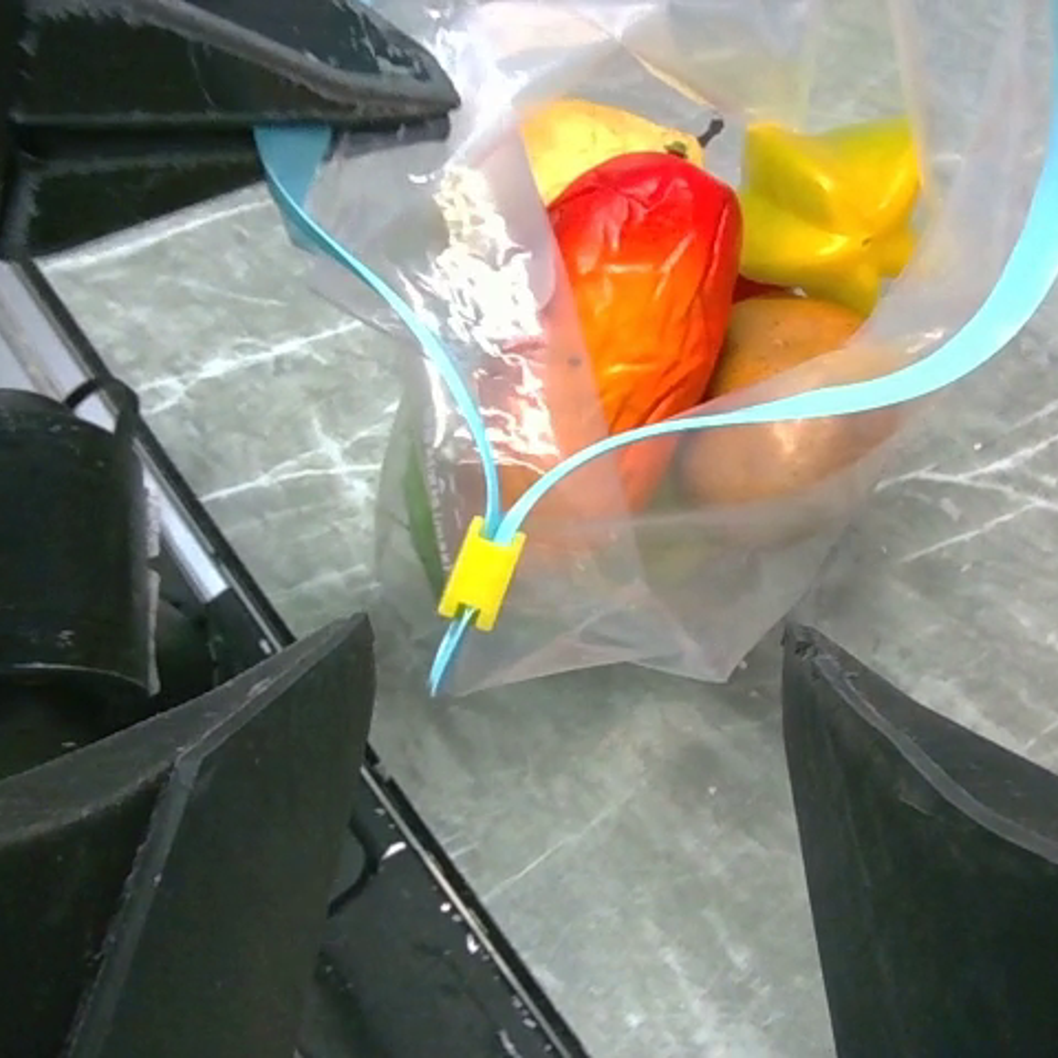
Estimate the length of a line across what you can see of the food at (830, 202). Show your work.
Actual span ≈ 4.5 cm
Endpoints: (830, 133), (830, 298)
Apparent span = 298 - 133 = 165 px
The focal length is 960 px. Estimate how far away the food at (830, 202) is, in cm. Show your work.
Distance from the camera = focal length × actual span / apparent span = 960 × 4.5 / 165 = 26.2 cm
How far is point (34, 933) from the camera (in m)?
0.063
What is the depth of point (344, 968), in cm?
29.9
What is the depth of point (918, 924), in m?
0.082
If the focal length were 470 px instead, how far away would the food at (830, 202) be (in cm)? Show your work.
Distance from the camera = focal length × actual span / apparent span = 470 × 4.5 / 165 = 12.8 cm
